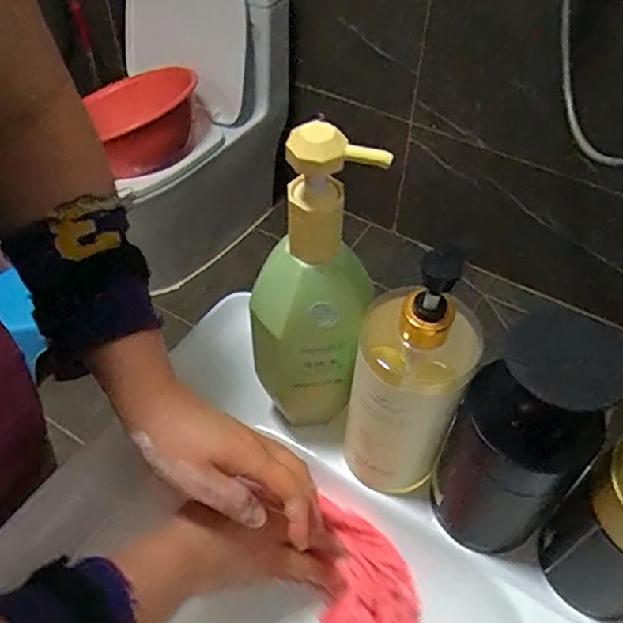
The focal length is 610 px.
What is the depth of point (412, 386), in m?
0.377
